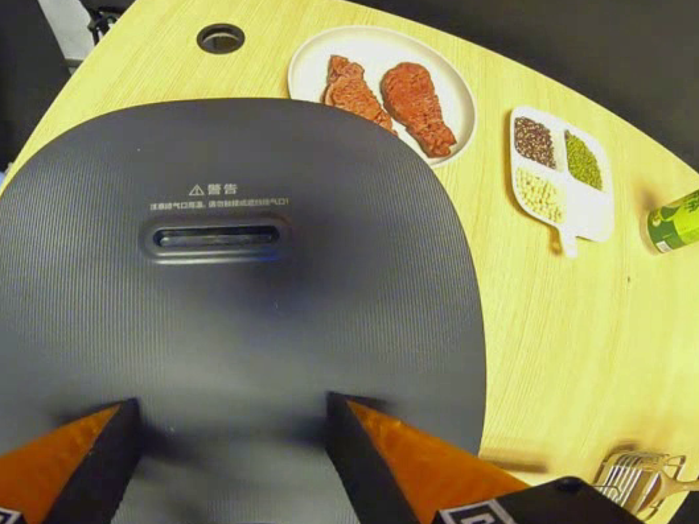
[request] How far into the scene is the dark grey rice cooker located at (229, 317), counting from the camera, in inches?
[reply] 6.1 inches.
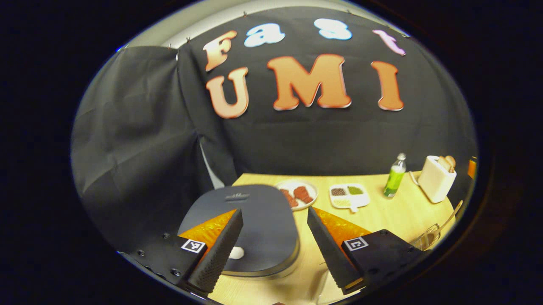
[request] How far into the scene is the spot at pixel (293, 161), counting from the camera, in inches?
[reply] 29.5 inches.
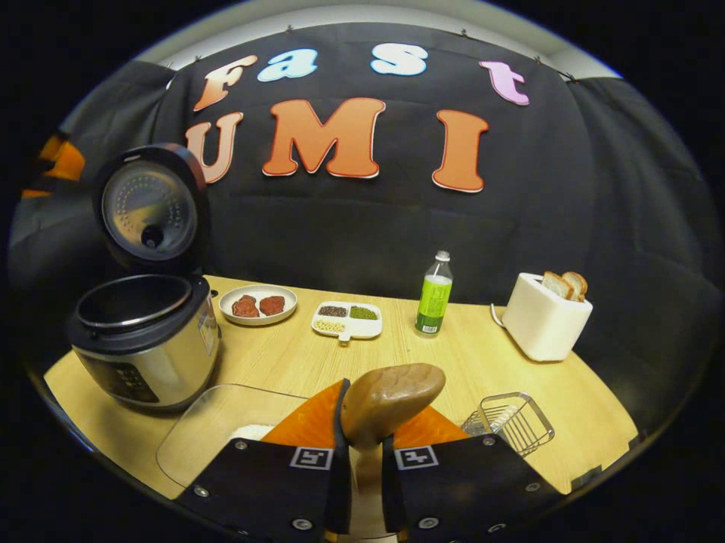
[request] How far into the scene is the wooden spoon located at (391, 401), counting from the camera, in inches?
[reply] 2.8 inches.
